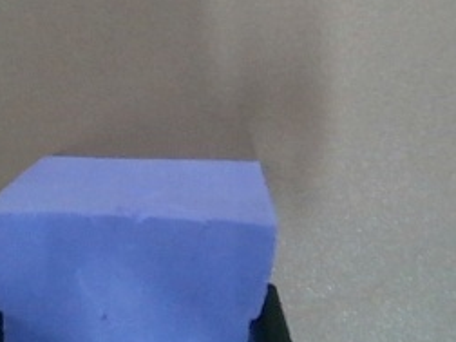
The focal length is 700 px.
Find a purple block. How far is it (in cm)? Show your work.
Location: (125, 266)
Endpoints: (6, 332), (248, 332)
Apparent span = 248 - 6 = 242 px
Actual span ≈ 4.8 cm
Distance from the camera = focal length × actual span / apparent span = 700 × 4.8 / 242 = 13.9 cm
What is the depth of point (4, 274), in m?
0.137
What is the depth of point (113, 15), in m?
0.191
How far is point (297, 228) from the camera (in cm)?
19.2
